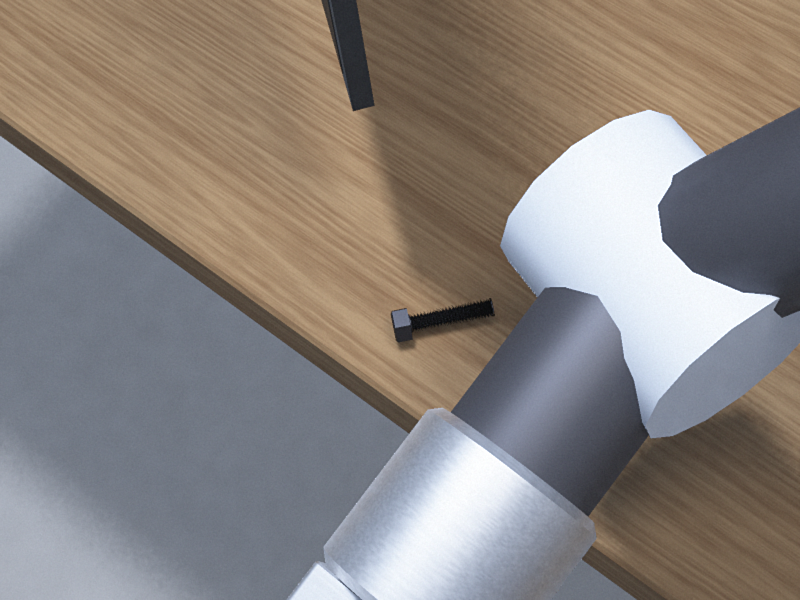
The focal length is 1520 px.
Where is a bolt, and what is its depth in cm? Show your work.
Position in the image: (437, 317)
Edge pixels: (393, 327), (493, 307)
Apparent size = √((493 - 393)² + (327 - 307)²) = 102 px
Actual size ≈ 4.1 cm
Depth = focal length × actual size / apparent size = 1520 × 4.1 / 102 = 61.1 cm
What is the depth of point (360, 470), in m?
1.46
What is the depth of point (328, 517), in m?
1.45
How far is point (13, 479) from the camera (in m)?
1.49
